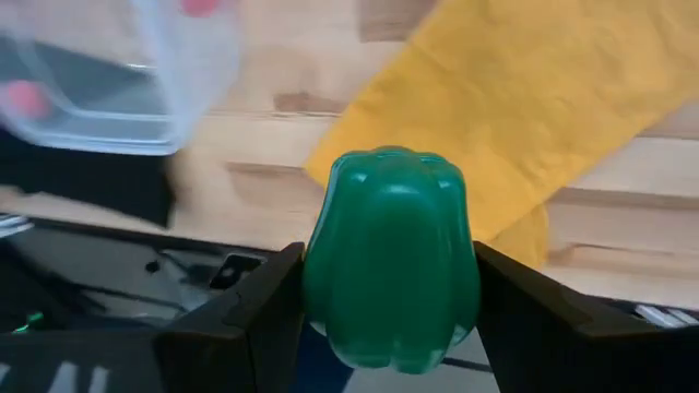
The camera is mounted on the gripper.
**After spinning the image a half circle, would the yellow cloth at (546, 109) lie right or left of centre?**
left

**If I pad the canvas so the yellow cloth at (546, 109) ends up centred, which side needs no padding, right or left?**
left

